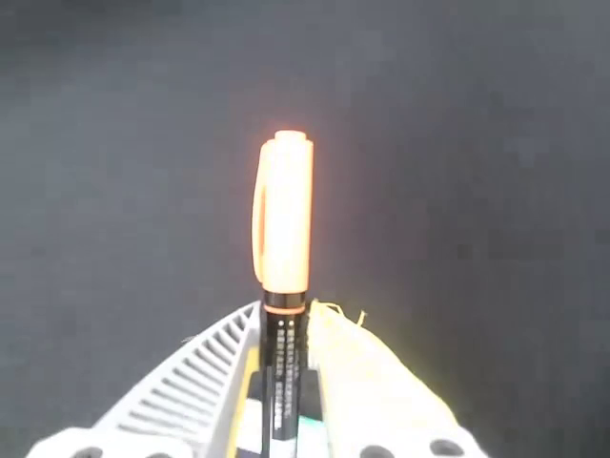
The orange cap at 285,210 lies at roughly 0.123 m from the camera.
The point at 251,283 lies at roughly 0.223 m from the camera.
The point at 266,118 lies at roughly 0.228 m from the camera.
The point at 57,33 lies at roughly 0.233 m from the camera.
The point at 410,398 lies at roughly 0.091 m from the camera.
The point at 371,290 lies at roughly 0.222 m from the camera.
